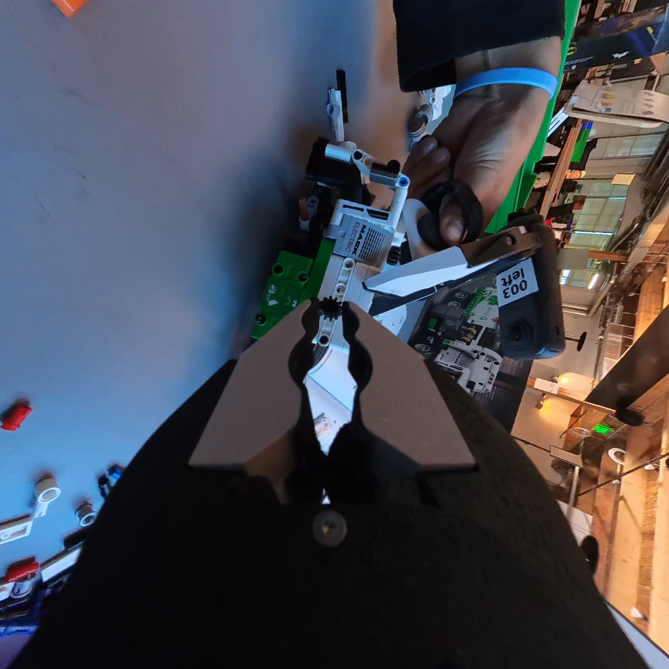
What's the depth of the spot at pixel (x=220, y=100) in this frame? Tell me briefly.
Looks like 15.2cm.

What's the depth of the spot at pixel (x=279, y=109) in this frame? Tell me briefly.
It's about 18.3cm away.

If I'm looking through this camera, how far away is the spot at pixel (x=230, y=210)? Tell me briefly.
I'd say 17.4cm.

